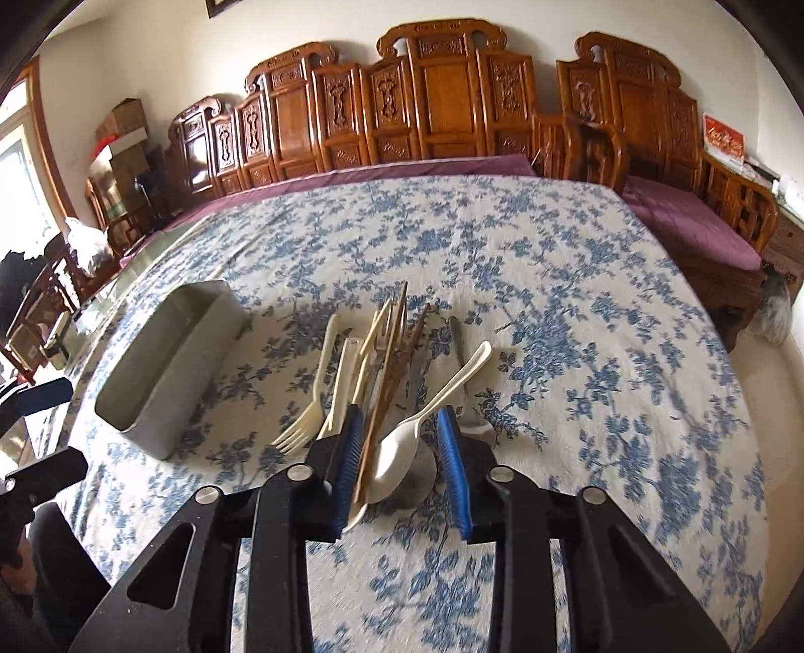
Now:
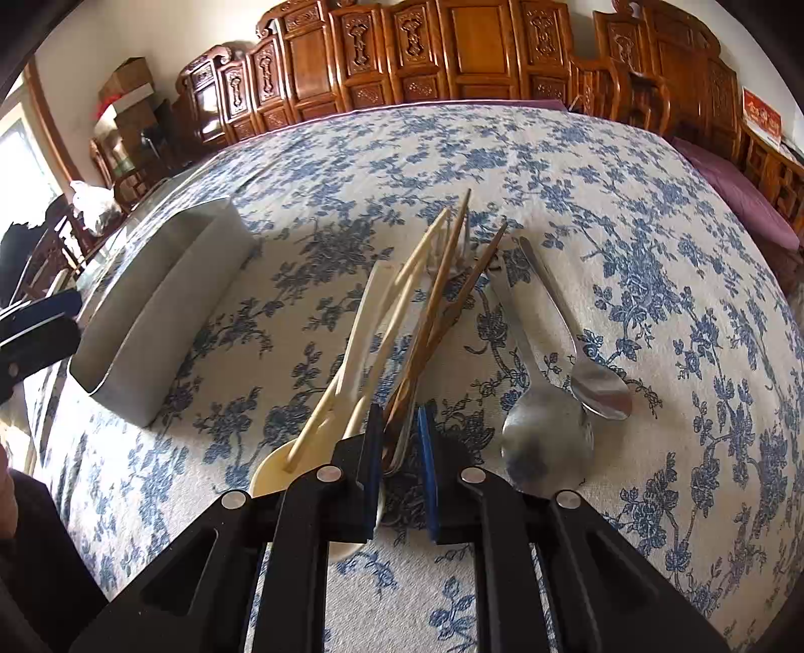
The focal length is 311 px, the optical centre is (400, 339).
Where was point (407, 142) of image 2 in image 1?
[371, 223]
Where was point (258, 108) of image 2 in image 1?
[244, 164]
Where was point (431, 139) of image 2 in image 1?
[391, 220]
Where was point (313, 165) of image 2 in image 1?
[293, 243]
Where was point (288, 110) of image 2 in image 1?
[272, 167]
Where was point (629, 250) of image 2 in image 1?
[541, 318]
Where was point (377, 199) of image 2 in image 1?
[342, 284]
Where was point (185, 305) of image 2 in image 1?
[196, 368]
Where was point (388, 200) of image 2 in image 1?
[350, 285]
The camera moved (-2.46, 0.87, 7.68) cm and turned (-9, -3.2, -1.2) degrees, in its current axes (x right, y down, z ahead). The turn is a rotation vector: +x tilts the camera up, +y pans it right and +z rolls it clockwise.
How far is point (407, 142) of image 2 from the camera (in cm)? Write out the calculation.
Match in image 1: (371, 223)
Lens distortion: too large to triangulate
Depth ≈ 34.8 cm
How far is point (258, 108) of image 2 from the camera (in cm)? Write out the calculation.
Match in image 1: (244, 164)
Lens distortion: too large to triangulate
Depth ≈ 107.2 cm
